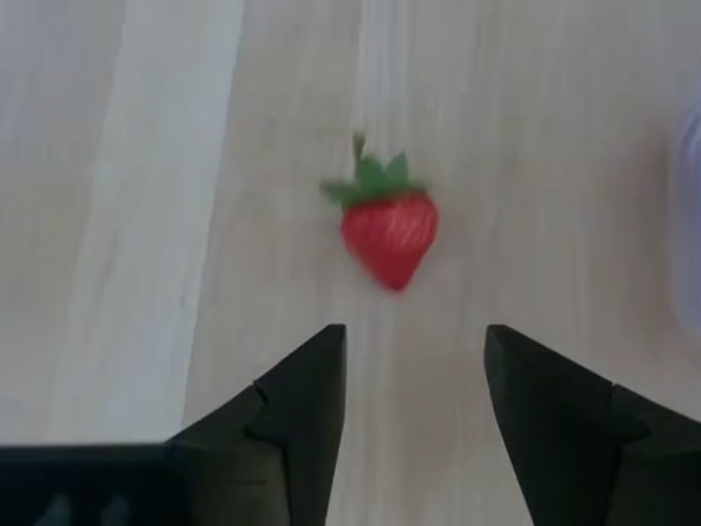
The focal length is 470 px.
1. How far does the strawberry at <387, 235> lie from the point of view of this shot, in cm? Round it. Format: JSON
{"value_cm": 15}
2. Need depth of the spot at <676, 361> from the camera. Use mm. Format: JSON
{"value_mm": 161}
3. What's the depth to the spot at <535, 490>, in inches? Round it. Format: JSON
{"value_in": 3}
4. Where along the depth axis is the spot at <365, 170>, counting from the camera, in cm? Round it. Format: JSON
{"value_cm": 17}
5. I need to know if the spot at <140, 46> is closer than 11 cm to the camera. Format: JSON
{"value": false}
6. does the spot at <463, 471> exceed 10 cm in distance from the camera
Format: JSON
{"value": true}
